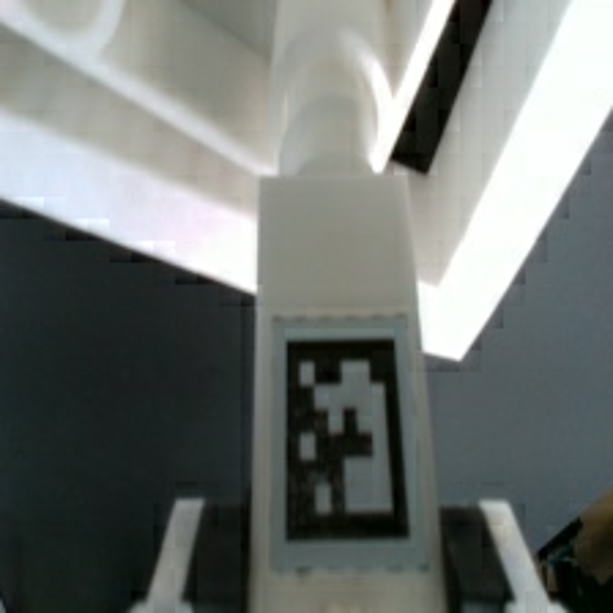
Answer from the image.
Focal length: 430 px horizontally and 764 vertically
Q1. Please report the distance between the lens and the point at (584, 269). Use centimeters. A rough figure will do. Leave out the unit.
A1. 18

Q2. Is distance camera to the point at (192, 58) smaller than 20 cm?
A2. yes

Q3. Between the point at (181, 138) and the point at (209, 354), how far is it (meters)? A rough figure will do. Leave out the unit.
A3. 0.10

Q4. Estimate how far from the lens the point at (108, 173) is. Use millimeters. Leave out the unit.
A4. 122

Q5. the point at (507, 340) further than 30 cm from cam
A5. no

